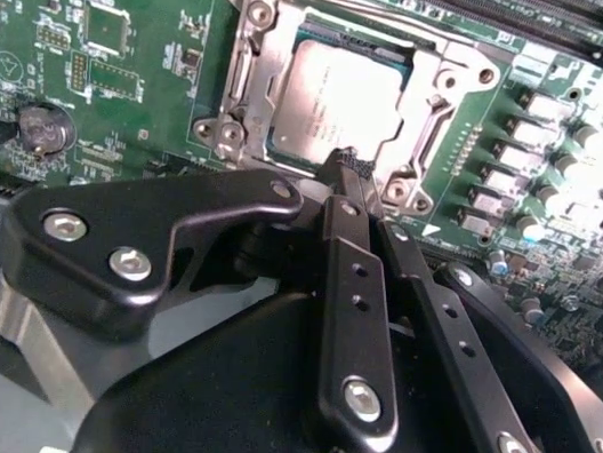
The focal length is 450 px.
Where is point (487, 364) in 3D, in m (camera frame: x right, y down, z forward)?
(0.034, 0.025, 0.083)

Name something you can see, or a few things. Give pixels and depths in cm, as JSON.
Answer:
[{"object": "cpu cover", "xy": [433, 104], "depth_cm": 16.3}]

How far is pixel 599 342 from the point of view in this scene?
0.21m

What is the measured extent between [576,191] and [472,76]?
0.212 feet

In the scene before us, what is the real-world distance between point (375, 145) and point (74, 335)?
127 mm

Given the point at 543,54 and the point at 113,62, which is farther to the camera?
the point at 113,62

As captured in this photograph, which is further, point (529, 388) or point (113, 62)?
point (113, 62)

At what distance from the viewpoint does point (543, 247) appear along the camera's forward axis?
0.19 m

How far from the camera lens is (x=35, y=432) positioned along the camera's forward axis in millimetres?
137

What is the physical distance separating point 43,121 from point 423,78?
0.503 ft

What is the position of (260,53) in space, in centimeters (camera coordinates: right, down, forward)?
(-1.4, -6.1, 15.8)

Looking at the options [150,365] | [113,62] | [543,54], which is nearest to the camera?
[150,365]

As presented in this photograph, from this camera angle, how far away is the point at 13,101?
0.19 metres

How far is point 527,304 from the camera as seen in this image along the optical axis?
201 millimetres

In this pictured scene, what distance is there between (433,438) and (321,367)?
23mm

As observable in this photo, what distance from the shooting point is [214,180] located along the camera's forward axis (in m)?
0.10

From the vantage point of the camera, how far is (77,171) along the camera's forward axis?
20.5cm

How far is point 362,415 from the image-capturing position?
0.06 meters
